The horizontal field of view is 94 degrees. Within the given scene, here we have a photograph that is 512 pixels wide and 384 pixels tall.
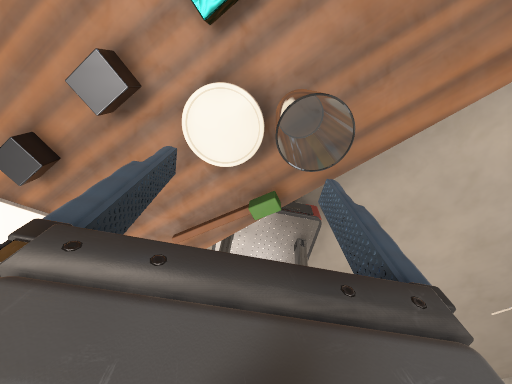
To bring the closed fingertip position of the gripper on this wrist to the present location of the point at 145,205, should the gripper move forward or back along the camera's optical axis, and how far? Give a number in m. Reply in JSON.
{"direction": "back", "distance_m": 0.059}

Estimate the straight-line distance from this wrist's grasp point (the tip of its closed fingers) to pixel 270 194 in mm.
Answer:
157

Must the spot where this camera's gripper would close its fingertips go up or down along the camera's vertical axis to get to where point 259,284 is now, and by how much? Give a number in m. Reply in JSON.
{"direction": "down", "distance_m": 0.041}

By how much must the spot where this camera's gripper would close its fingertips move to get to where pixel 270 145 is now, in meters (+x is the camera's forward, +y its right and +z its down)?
(0.132, 0.025, -0.053)

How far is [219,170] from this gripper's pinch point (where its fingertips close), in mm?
163

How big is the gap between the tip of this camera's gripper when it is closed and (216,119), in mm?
125

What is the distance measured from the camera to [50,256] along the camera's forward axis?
6.3 centimetres

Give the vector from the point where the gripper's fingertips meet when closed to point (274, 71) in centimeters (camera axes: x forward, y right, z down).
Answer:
(9.0, 2.7, -13.7)

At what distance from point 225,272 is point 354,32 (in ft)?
1.043

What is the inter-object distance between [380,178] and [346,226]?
1.287 metres

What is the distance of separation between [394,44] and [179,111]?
27.8 centimetres

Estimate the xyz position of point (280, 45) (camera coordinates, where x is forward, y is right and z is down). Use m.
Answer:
(0.286, 0.029, -0.176)

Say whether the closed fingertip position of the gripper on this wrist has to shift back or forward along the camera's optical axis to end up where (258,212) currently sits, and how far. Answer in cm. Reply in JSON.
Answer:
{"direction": "forward", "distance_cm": 15.0}

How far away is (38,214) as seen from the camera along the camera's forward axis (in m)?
0.403

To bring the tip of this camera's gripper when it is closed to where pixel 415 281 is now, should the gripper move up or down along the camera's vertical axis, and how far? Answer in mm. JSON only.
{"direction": "down", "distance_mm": 52}

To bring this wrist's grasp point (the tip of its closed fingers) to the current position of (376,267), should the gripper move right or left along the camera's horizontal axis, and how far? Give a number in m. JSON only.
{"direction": "right", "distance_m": 0.064}

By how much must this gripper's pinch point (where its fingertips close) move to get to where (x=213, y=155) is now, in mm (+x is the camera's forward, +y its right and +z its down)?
(109, -52, -35)

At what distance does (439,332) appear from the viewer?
6.7 cm

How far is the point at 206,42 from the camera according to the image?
0.288 metres

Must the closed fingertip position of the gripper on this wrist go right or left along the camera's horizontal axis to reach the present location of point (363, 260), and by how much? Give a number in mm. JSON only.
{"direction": "right", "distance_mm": 63}
